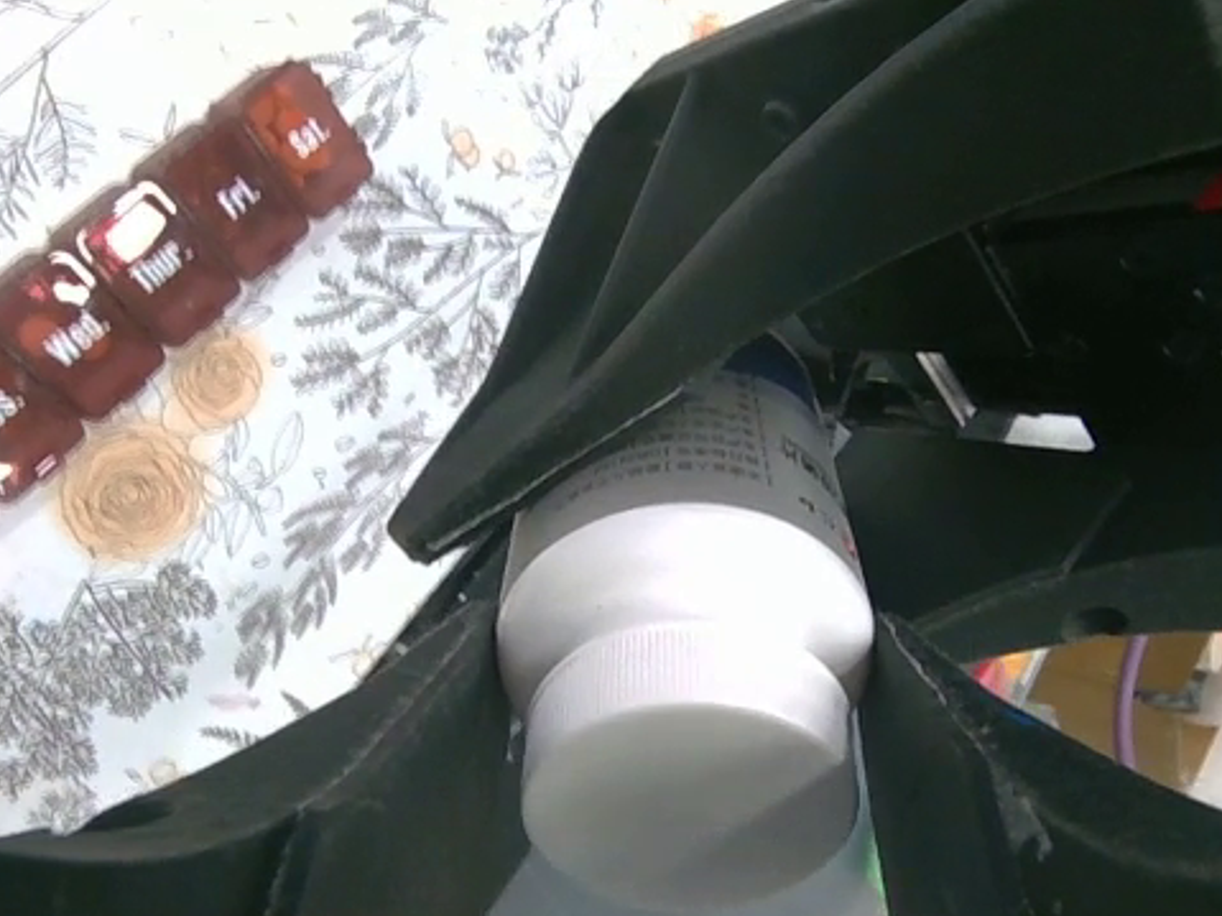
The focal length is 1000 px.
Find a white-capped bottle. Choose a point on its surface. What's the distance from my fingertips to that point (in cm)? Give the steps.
Where the fingertips would meet: at (685, 630), depth ≈ 14.9 cm
White-capped bottle: at (682, 603), depth ≈ 11.5 cm
Ahead = object depth - fingertip depth = 11.5 - 14.9 = -3.4 cm
Right of the fingertips ≈ 0.0 cm
Down from the fingertips ≈ -0.7 cm
Distance = √(ahead² + right² + down²) = √((-3.4)² + 0.0² + (-0.7)²) = 3.5 cm
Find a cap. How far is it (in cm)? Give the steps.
Pixel: (690, 766)
Edge pixels: (524, 765), (853, 765)
Size in the image = 853 - 524 = 329 px
Actual size ≈ 3.6 cm
Distance from the camera = focal length · actual size / size in the image = 1000 · 3.6 / 329 = 10.9 cm
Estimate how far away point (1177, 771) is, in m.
2.10
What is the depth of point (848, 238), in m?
0.11
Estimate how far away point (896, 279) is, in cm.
15.3
